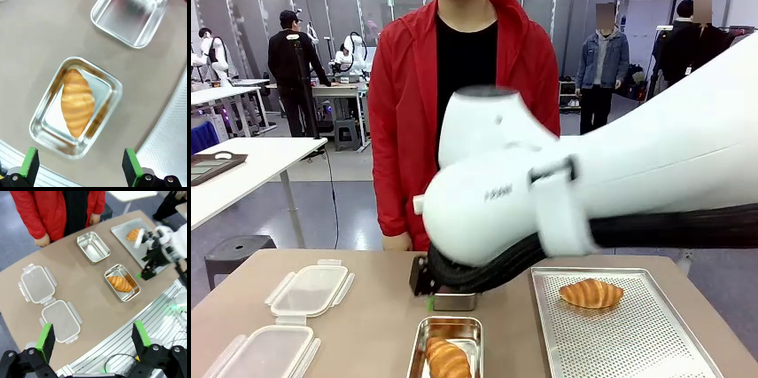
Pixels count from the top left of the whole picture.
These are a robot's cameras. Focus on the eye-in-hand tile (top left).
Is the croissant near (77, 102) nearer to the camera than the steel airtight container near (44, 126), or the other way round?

the croissant

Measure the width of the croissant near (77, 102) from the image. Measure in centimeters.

roughly 6.8 cm

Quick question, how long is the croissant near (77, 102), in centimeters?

roughly 14.1 cm

